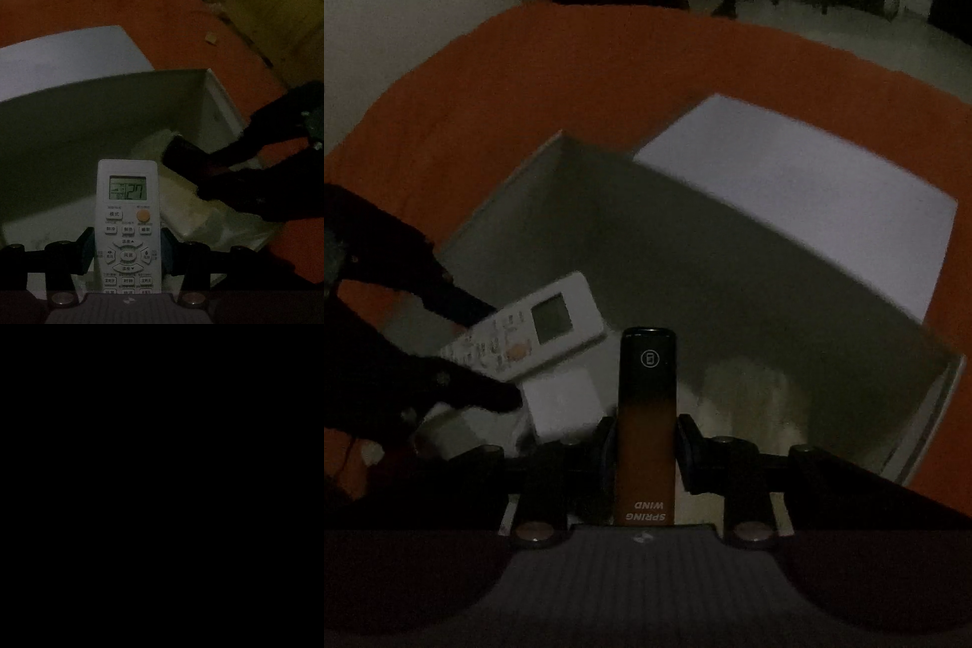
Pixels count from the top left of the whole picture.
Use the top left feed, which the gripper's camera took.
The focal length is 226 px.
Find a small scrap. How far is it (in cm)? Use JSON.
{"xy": [211, 38], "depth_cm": 52.9}
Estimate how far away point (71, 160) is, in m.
0.298
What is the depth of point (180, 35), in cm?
49.2
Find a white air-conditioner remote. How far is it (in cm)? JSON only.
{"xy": [128, 212], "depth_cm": 14.0}
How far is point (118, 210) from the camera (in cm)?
14.0
